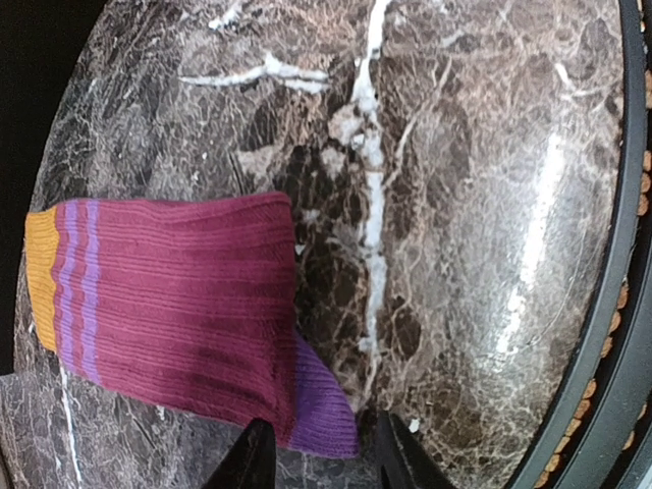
Q1. At what distance from the camera does the surface at (490, 367) appear?
A: 5.3 centimeters B: 31.4 centimeters C: 17.4 centimeters D: 9.6 centimeters
A1. D

Q2. Camera-to-sock at (173, 306) range?
A: 11.3 centimeters B: 7.8 centimeters
A2. A

Q3. How much distance separates the camera from the surface at (194, 380)?
A: 11.1 centimeters B: 36.9 centimeters C: 20.2 centimeters
A3. A

